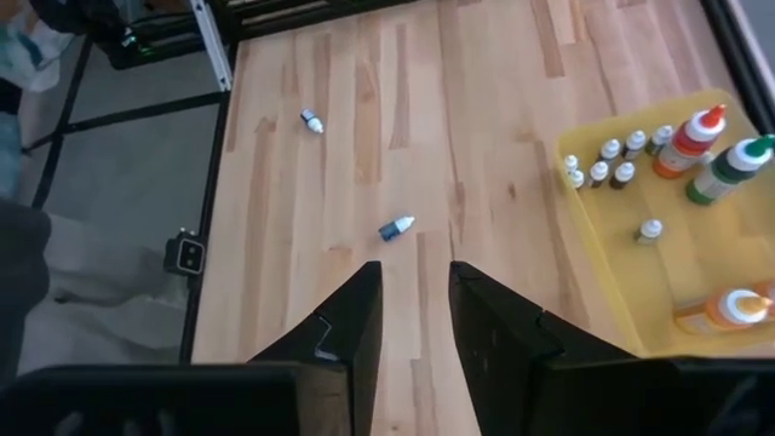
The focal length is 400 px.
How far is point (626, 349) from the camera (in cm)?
41.3
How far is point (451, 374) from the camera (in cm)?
45.0
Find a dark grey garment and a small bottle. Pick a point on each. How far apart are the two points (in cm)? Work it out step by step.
Dark grey garment: at (26, 223), depth ~ 70.9 cm
Small bottle: at (636, 139), depth ~ 44.9 cm
Gap across the image ~ 94.5 cm
Depth gap = 70.9 - 44.9 = 26.0 cm
Straight-line distance = sqrt(gap across the image**2 + depth gap**2) = sqrt(94.5**2 + 26.0**2) = 98.0 cm
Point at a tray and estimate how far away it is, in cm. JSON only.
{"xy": [711, 253], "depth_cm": 42.5}
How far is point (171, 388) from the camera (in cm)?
3.5
